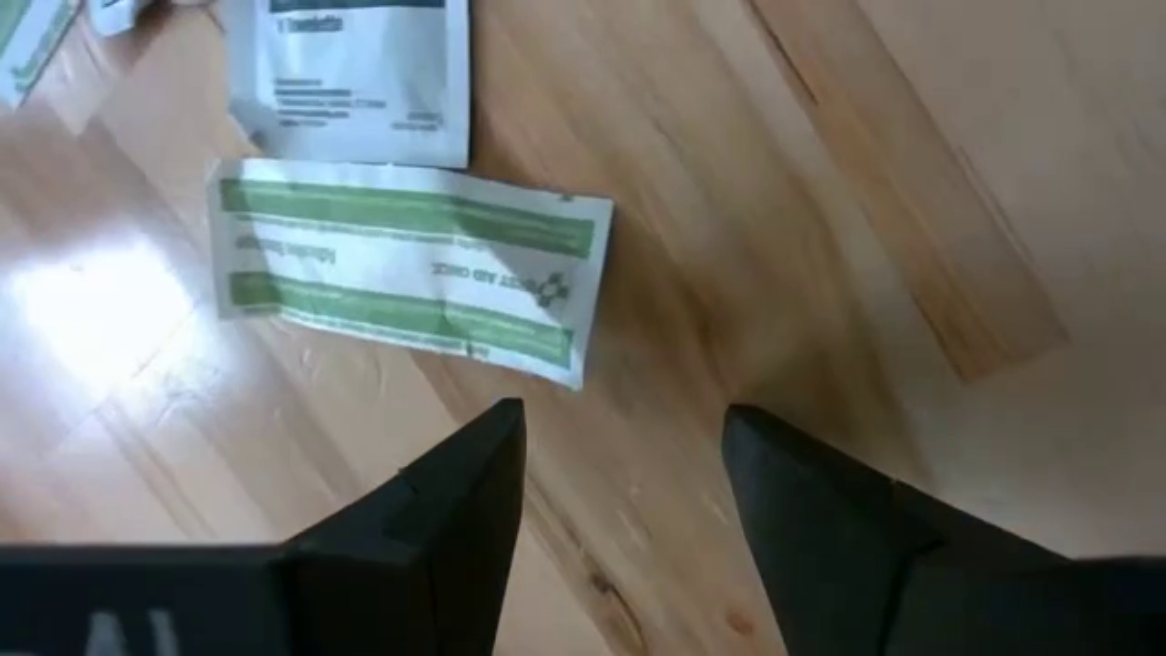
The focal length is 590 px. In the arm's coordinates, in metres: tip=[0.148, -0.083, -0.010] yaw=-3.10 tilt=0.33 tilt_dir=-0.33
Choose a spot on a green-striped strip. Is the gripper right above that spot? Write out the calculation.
Green-striped strip: pixel (443, 319)
Going straight down, the gripper lands at: (641, 435)
Gap right in the picture ≈ -0.036 m
Gap up in the picture ≈ 0.022 m
Picture right, in the arm's axes = (cos(yaw), sin(yaw)) = (cos(-3.10), sin(-3.10)) = (-0.999, -0.042)
Picture up, in the arm's axes = (-sin(yaw), cos(yaw)) = (0.042, -0.999)
Move = gap right × picture right + gap up × picture up = -0.036 × (-0.999, -0.042) + 0.022 × (0.042, -0.999) = (0.037, -0.020) m
New position = tip + move = (0.148, -0.083) + (0.037, -0.020) = (0.185, -0.103) m
Distance to move = √(0.037² + (-0.020)²) = 0.042 m
Lined up (within 0.02 m)? 0.042 ≥ 0.02, so no
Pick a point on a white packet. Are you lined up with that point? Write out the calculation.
White packet: pixel (423, 257)
Going straight down, the gripper lands at: (641, 435)
Gap right in the picture ≈ -0.039 m
Gap up in the picture ≈ 0.033 m
Picture right, in the arm's axes = (cos(yaw), sin(yaw)) = (cos(-3.10), sin(-3.10)) = (-0.999, -0.042)
Picture up, in the arm's axes = (-sin(yaw), cos(yaw)) = (0.042, -0.999)
Move = gap right × picture right + gap up × picture up = -0.039 × (-0.999, -0.042) + 0.033 × (0.042, -0.999) = (0.040, -0.031) m
New position = tip + move = (0.148, -0.083) + (0.040, -0.031) = (0.188, -0.114) m
Distance to move = √(0.040² + (-0.031)²) = 0.051 m
Lined up (within 0.02 m)? 0.051 ≥ 0.02, so no
